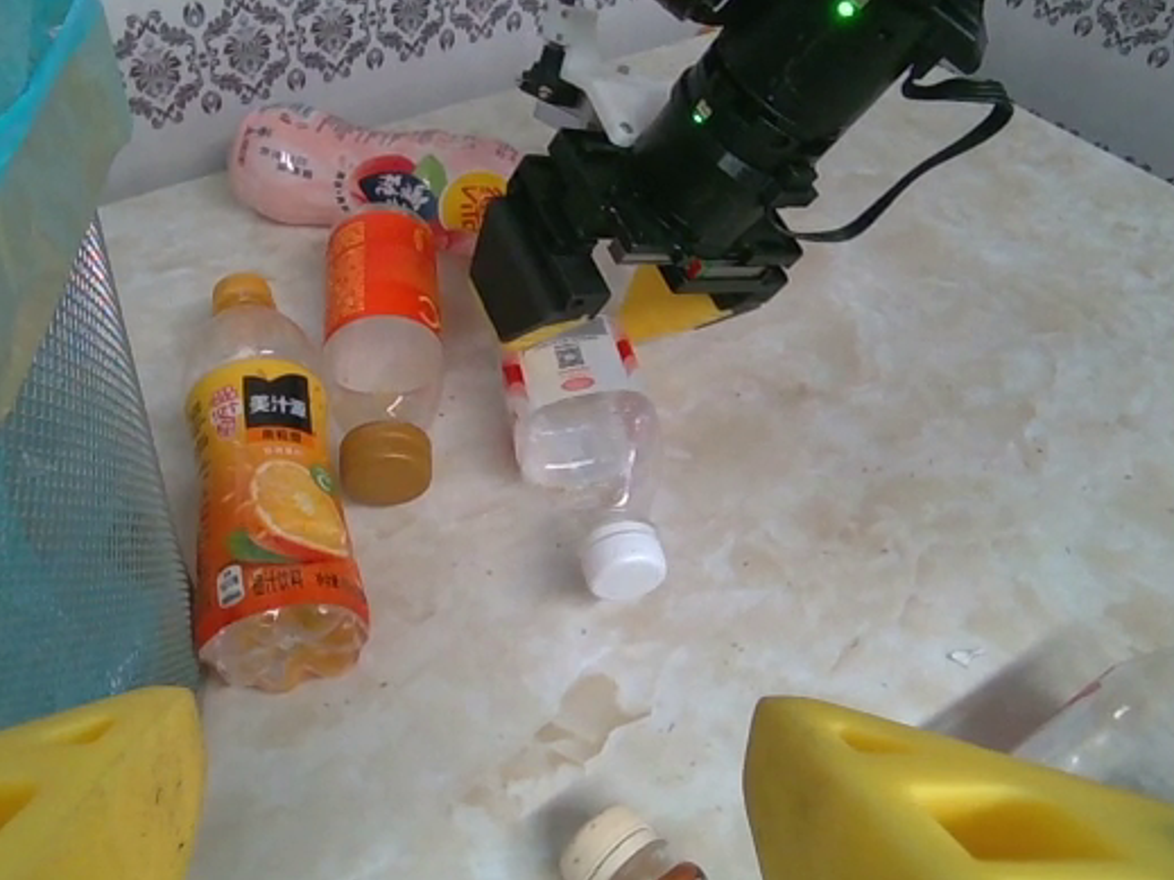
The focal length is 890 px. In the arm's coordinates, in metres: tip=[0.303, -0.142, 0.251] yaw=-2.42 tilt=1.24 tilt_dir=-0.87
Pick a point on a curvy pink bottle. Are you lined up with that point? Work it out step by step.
Curvy pink bottle: at (354, 168)
Going straight down, the gripper lands: below the picture
Gap right in the picture ≈ -0.060 m
Gap up in the picture ≈ 0.410 m
Picture right, in the arm's axes = (cos(yaw), sin(yaw)) = (cos(-2.42), sin(-2.42)) = (-0.751, -0.661)
Picture up, in the arm's axes = (-sin(yaw), cos(yaw)) = (0.661, -0.751)
Move = gap right · picture right + gap up · picture up = -0.060 · (-0.751, -0.661) + 0.410 · (0.661, -0.751) = (0.316, -0.268) m
Target = tip + move = (0.303, -0.142) + (0.316, -0.268) = (0.619, -0.410) m
Length of the move = √(0.316² + (-0.268)²) = 0.414 m
Lined up (within 0.02 m)? 0.414 ≥ 0.02, so no
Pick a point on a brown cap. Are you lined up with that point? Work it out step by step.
Brown cap: at (385, 464)
Going straight down, the gripper lands: below the picture
Gap right in the picture ≈ -0.028 m
Gap up in the picture ≈ 0.209 m
Picture right, in the arm's axes = (cos(yaw), sin(yaw)) = (cos(-2.42), sin(-2.42)) = (-0.751, -0.661)
Picture up, in the arm's axes = (-sin(yaw), cos(yaw)) = (0.661, -0.751)
Move = gap right · picture right + gap up · picture up = -0.028 · (-0.751, -0.661) + 0.209 · (0.661, -0.751) = (0.159, -0.138) m
Target = tip + move = (0.303, -0.142) + (0.159, -0.138) = (0.462, -0.280) m
Length of the move = √(0.159² + (-0.138)²) = 0.211 m
Lined up (within 0.02 m)? 0.211 ≥ 0.02, so no
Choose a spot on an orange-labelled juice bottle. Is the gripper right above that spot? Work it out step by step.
Orange-labelled juice bottle: at (277, 519)
Going straight down, the gripper lands: below the picture
Gap right in the picture ≈ -0.065 m
Gap up in the picture ≈ 0.161 m
Picture right, in the arm's axes = (cos(yaw), sin(yaw)) = (cos(-2.42), sin(-2.42)) = (-0.751, -0.661)
Picture up, in the arm's axes = (-sin(yaw), cos(yaw)) = (0.661, -0.751)
Move = gap right · picture right + gap up · picture up = -0.065 · (-0.751, -0.661) + 0.161 · (0.661, -0.751) = (0.155, -0.078) m
Target = tip + move = (0.303, -0.142) + (0.155, -0.078) = (0.458, -0.220) m
Length of the move = √(0.155² + (-0.078)²) = 0.174 m
Lined up (within 0.02 m)? 0.174 ≥ 0.02, so no
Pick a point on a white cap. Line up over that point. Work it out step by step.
White cap: at (625, 562)
Going straight down, the gripper lands: below the picture
Gap right in the picture ≈ 0.068 m
Gap up in the picture ≈ 0.163 m
Picture right, in the arm's axes = (cos(yaw), sin(yaw)) = (cos(-2.42), sin(-2.42)) = (-0.751, -0.661)
Picture up, in the arm's axes = (-sin(yaw), cos(yaw)) = (0.661, -0.751)
Move = gap right · picture right + gap up · picture up = 0.068 · (-0.751, -0.661) + 0.163 · (0.661, -0.751) = (0.057, -0.167) m
Target = tip + move = (0.303, -0.142) + (0.057, -0.167) = (0.360, -0.309) m
Length of the move = √(0.057² + (-0.167)²) = 0.176 m
Lined up to begin with (within 0.02 m)? 0.176 ≥ 0.02, so no
